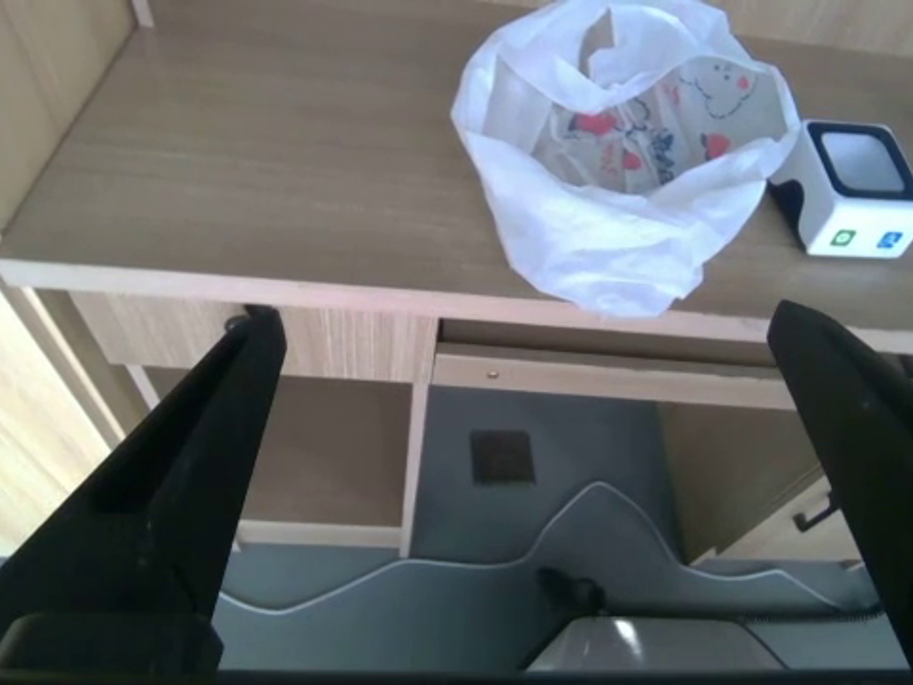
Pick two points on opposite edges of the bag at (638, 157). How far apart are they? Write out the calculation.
True size ≈ 25.3 cm
Edge pixels: (488, 42), (736, 231)
Size in pixels = √((736 - 488)² + (231 - 42)²) = 312 px
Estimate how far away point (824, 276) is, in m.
0.540
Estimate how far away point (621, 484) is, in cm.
117.1
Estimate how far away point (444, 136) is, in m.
0.581
